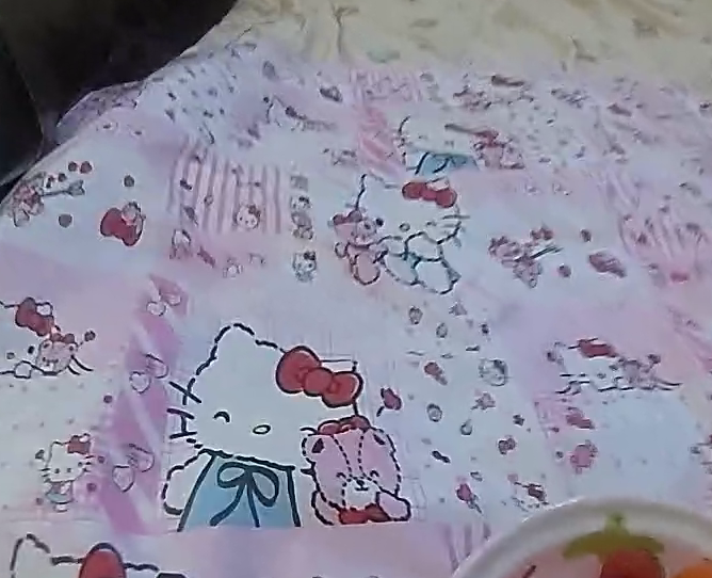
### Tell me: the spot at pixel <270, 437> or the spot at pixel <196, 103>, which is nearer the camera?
It looks like the spot at pixel <270, 437> is nearer.

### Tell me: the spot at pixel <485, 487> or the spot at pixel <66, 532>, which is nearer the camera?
It looks like the spot at pixel <66, 532> is nearer.

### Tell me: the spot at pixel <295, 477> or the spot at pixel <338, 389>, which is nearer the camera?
It looks like the spot at pixel <295, 477> is nearer.

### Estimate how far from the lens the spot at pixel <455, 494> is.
Approximately 27.8 cm.

